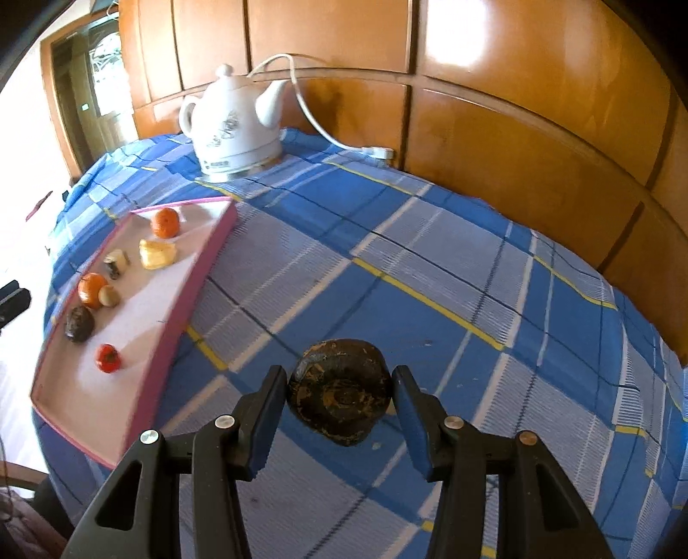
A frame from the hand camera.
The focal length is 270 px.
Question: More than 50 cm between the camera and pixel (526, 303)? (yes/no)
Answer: No

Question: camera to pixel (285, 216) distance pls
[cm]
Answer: 29.5 cm

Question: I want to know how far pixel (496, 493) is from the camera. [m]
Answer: 0.125 m

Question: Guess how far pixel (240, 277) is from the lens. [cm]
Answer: 24.0 cm

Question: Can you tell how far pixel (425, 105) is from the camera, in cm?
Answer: 29.8 cm

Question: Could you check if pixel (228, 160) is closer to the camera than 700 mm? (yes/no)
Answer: Yes

